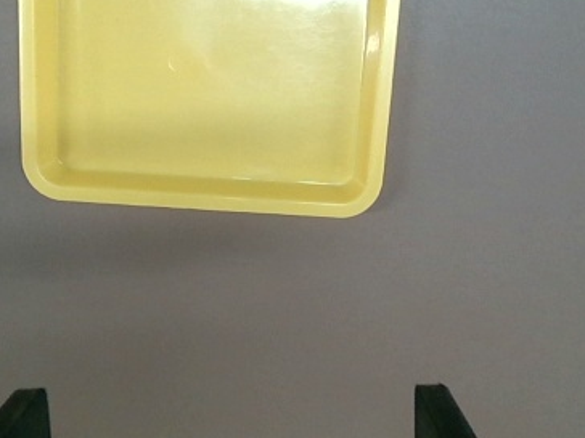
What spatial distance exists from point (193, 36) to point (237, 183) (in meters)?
0.143

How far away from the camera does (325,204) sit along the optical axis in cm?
57.5

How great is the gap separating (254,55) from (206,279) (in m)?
0.226

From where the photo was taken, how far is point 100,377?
0.654 metres

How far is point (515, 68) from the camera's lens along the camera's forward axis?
0.566m

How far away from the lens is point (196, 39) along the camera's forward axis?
558 millimetres

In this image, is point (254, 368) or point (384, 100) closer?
point (384, 100)

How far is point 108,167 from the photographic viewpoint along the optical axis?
1.941 feet

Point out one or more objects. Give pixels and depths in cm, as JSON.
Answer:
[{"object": "yellow tray", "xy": [208, 193], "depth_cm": 57.6}]

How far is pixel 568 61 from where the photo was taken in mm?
565

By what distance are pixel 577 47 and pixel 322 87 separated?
235 mm

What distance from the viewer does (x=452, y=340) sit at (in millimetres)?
644

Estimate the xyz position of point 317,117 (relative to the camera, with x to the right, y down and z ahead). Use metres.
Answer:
(0.023, -0.095, 0.580)

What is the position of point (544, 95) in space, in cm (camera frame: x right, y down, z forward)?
(23.3, -11.5, 57.4)

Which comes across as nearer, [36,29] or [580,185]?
[36,29]

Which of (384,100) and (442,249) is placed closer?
(384,100)

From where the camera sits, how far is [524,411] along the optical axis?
66.7 centimetres

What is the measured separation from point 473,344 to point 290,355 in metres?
0.186
